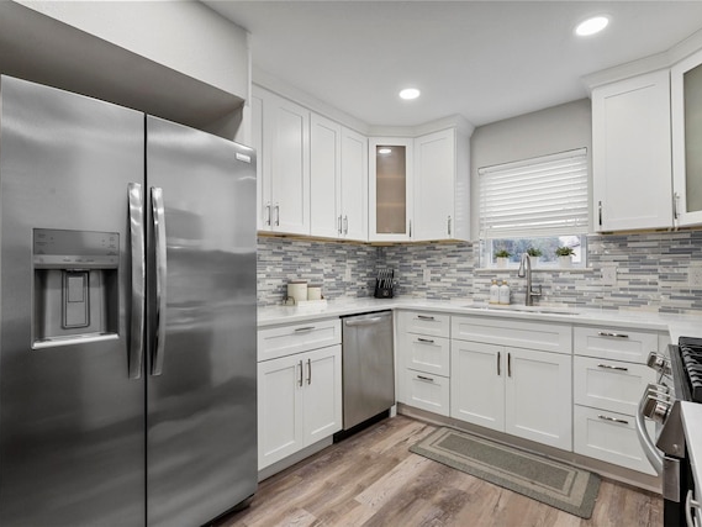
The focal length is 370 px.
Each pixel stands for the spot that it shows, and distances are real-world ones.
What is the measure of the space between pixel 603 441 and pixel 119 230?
2.62 metres

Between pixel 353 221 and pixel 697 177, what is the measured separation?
2164 millimetres

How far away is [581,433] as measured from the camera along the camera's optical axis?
7.05 feet

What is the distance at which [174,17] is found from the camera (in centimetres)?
161

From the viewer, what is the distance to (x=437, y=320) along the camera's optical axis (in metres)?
2.75

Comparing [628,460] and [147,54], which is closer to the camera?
[147,54]

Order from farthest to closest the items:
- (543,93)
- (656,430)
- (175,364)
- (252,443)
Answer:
(543,93)
(252,443)
(175,364)
(656,430)

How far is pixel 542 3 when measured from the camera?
1.72m

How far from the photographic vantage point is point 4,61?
4.82ft

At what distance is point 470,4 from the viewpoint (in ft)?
5.65

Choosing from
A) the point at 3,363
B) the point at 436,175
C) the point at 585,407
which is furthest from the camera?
the point at 436,175

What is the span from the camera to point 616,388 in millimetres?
2037

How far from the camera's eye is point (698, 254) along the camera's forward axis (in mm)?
2274

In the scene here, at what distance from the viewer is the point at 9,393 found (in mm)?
1091

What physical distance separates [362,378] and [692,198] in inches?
88.0

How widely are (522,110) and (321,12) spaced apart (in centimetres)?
187

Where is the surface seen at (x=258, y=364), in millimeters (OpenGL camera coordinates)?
(-492, -537, -1966)

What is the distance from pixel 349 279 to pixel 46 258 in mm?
2532

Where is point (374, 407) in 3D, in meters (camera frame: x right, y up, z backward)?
(0.17, -1.07, -2.73)

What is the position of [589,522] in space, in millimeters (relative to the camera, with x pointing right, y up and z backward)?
(1108, -1205, -1719)

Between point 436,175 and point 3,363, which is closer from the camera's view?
point 3,363

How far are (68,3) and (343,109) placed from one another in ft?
6.19

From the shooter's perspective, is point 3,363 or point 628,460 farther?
point 628,460
